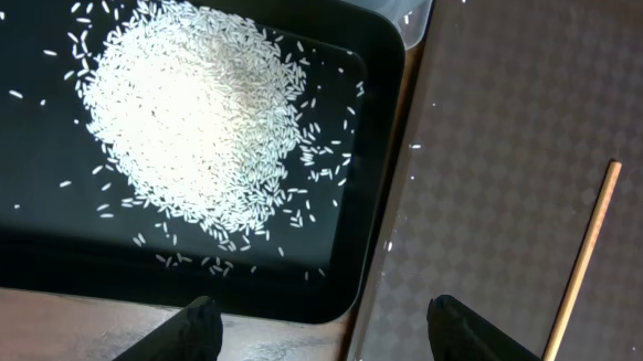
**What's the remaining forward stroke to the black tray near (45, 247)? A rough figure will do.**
106 millimetres

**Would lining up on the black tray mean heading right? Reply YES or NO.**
NO

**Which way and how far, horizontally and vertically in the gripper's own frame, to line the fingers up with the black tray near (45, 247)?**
167 millimetres to the left, 55 millimetres down

